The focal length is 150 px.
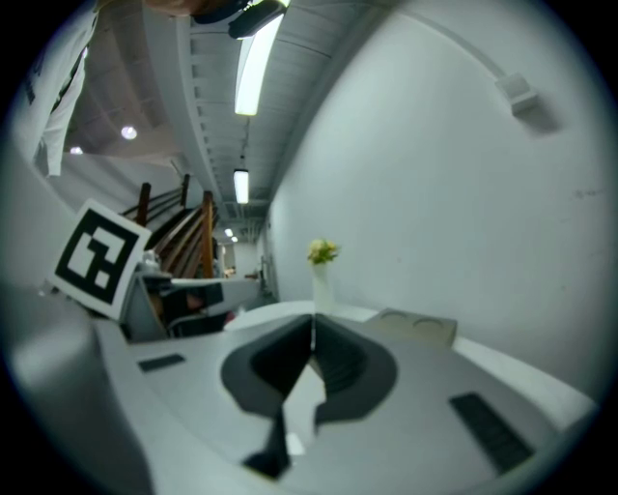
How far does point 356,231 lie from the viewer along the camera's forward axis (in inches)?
27.64

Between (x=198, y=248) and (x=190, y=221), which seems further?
(x=198, y=248)

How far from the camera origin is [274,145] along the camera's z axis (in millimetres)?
1847

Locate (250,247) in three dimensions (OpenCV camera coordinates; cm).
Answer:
(-185.5, 12.7, 410.6)

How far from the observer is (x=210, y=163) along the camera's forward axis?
6.094 feet

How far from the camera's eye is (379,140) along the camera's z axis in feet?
1.672

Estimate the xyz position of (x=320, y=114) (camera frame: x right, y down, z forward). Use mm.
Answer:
(54, -1033, 942)

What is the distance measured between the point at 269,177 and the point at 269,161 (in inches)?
20.14

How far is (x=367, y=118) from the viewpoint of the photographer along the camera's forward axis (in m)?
0.543

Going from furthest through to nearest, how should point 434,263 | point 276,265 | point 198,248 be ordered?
point 276,265, point 198,248, point 434,263

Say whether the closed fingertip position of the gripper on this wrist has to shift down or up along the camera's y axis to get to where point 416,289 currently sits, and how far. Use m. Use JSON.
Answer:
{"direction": "down", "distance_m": 0.103}

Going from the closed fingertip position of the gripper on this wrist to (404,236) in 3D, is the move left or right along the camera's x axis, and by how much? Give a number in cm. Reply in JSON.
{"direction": "right", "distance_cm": 32.8}

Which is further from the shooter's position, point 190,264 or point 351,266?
point 190,264

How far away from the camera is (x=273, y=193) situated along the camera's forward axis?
109.97 inches

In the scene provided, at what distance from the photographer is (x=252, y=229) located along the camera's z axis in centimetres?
417.1

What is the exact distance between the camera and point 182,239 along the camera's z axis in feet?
4.214

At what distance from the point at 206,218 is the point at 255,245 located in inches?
79.61

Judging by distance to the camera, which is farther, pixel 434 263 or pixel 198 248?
pixel 198 248

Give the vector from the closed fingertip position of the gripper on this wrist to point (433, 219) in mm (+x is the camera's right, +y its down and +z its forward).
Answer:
(371, -125, 261)

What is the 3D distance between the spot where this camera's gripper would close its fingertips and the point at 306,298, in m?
1.378

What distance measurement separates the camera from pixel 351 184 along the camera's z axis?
0.705m

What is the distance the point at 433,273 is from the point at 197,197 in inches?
235.32

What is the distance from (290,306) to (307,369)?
47.7 centimetres

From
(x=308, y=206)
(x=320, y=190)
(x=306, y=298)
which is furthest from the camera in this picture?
(x=306, y=298)

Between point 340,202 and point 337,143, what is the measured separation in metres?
0.376

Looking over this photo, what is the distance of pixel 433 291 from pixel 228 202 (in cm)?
397.9

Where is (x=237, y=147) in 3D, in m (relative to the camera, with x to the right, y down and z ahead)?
(-1.101, -1.389, 1.740)
